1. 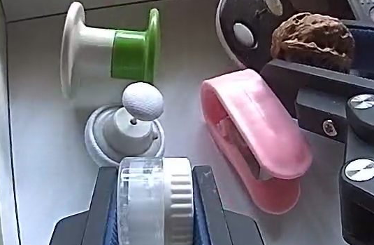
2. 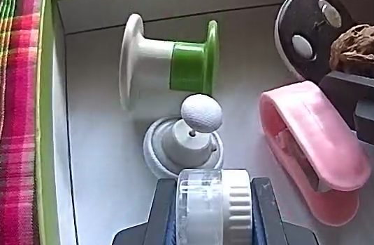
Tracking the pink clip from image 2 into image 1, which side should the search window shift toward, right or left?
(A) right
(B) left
B
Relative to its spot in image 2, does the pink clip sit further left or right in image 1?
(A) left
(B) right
A
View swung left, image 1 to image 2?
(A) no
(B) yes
B
